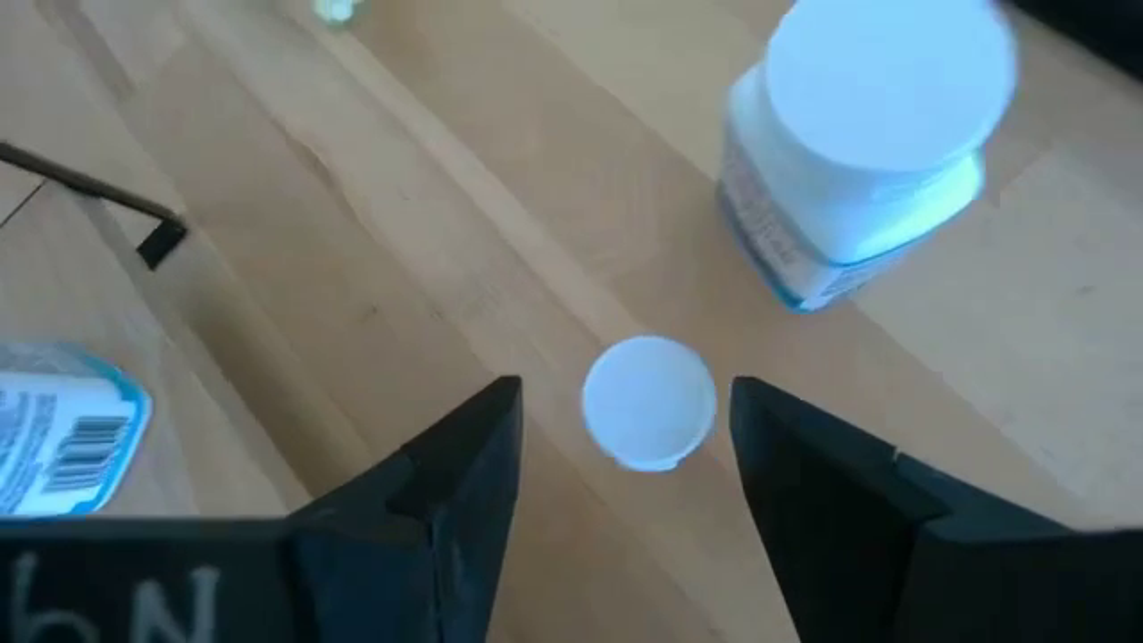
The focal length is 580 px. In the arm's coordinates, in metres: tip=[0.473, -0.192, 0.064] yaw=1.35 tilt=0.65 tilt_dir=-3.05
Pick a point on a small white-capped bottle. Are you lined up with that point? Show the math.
Small white-capped bottle: at (649, 402)
Going straight down, the gripper lands at: (626, 418)
Gap right in the image ≈ 0.004 m
Gap up in the image ≈ 0.003 m
Image right, in the arm's axes = (cos(yaw), sin(yaw)) = (cos(1.35), sin(1.35)) = (0.219, 0.976)
Image up, in the arm's axes = (-sin(yaw), cos(yaw)) = (-0.976, 0.219)
Move = gap right × image right + gap up × image up = 0.004 × (0.219, 0.976) + 0.003 × (-0.976, 0.219) = (-0.002, 0.005) m
New position = tip + move = (0.473, -0.192) + (-0.002, 0.005) = (0.471, -0.187) m
Length of the move = √((-0.002)² + 0.005²) = 0.005 m
Lined up (within 0.02 m)? 0.005 < 0.02, so yes
